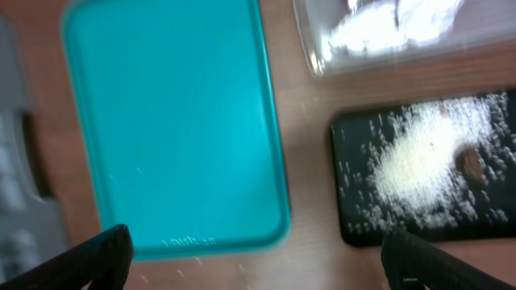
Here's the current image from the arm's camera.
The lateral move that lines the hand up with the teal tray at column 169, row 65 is 0.133 m to the left.
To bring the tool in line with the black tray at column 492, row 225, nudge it right.
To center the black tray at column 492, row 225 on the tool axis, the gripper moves 0.318 m to the right and 0.174 m down.
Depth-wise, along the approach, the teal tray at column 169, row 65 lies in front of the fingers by 0.336 m.
